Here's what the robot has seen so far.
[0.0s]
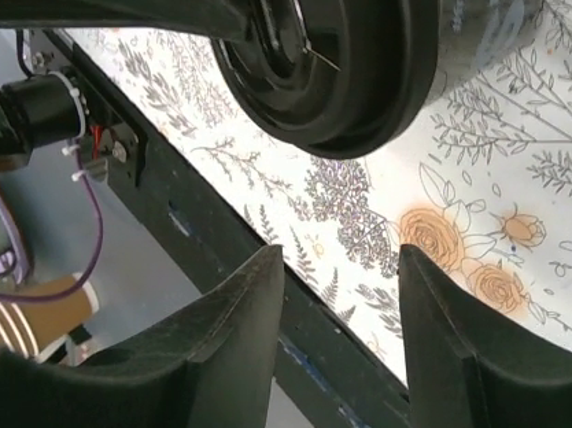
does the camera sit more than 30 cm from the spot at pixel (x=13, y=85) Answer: yep
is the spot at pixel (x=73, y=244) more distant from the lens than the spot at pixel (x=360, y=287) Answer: yep
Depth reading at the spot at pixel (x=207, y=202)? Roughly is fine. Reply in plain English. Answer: Seen from the camera, the spot at pixel (x=207, y=202) lies at a depth of 44 cm.
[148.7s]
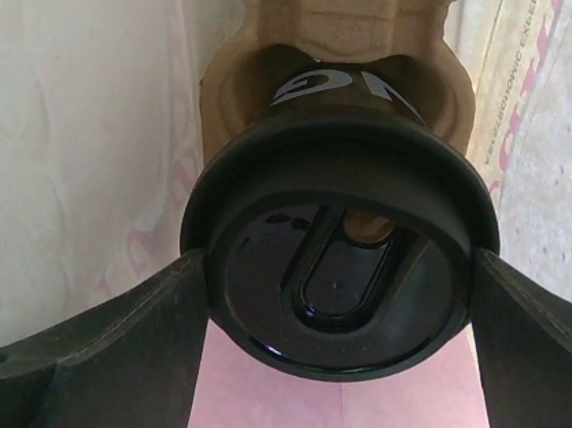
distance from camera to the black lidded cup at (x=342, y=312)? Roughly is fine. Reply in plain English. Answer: Judging by eye, the black lidded cup at (x=342, y=312) is 15 cm from the camera.
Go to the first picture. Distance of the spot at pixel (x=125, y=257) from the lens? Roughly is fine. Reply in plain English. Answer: The estimated depth of the spot at pixel (x=125, y=257) from the camera is 62 cm.
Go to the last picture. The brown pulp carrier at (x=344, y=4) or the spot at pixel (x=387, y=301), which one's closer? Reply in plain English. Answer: Between the spot at pixel (x=387, y=301) and the brown pulp carrier at (x=344, y=4), the lens is nearest to the spot at pixel (x=387, y=301).
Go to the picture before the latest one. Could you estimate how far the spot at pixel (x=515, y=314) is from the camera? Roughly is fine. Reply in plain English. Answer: The camera sees the spot at pixel (x=515, y=314) at a depth of 26 cm.
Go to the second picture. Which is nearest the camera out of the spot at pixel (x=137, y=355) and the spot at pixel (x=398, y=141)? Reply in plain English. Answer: Between the spot at pixel (x=137, y=355) and the spot at pixel (x=398, y=141), the lens is nearest to the spot at pixel (x=137, y=355).
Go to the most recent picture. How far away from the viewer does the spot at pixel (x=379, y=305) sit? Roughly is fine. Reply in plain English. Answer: The image puts the spot at pixel (x=379, y=305) at a depth of 14 cm.
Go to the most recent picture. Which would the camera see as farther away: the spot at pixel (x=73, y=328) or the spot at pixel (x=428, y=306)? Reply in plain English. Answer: Between the spot at pixel (x=73, y=328) and the spot at pixel (x=428, y=306), the greater distance from the camera belongs to the spot at pixel (x=428, y=306).
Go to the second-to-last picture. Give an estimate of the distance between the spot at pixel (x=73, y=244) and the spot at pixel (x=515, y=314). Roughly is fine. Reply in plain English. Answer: The straight-line distance between the spot at pixel (x=73, y=244) and the spot at pixel (x=515, y=314) is 62 cm.
